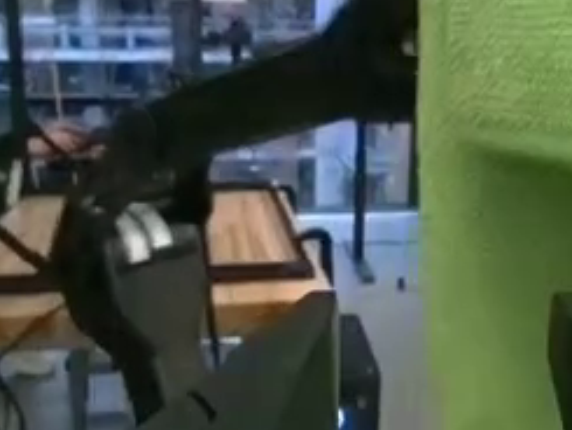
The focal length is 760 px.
how much behind the point at 183,262 is the point at 173,3
No need to be exact.
4.0 meters
between the point at 3,288 and the point at 8,176 which is further from camera
the point at 8,176
whether the point at 358,204 is farther from the viewer than the point at 143,393
Reply YES or NO.
YES
I need to know: is the point at 236,410 over 0.1 meters from the camera? Reply YES or NO.
NO
